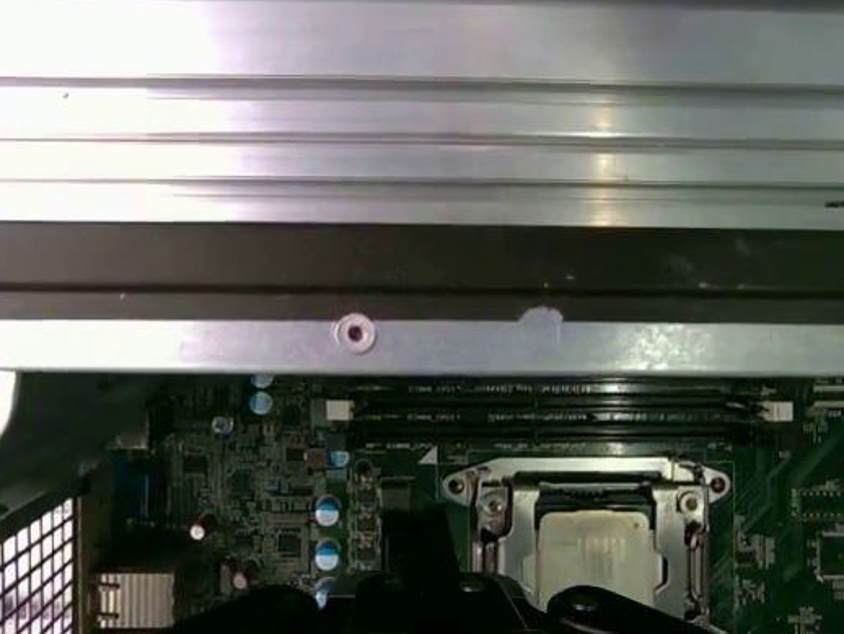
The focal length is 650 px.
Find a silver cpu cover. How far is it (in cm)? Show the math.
Location: (577, 479)
Endpoints: (469, 523), (706, 545)
Span in the image = sqrt((706 - 469)**2 + (545 - 523)**2) = 238 px
Real span ~ 8.3 cm
Distance from the camera = focal length * real span / span in the image = 650 * 8.3 / 238 = 22.7 cm
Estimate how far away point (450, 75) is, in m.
0.257
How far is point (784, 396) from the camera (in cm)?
21.3
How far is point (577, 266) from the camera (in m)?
0.079
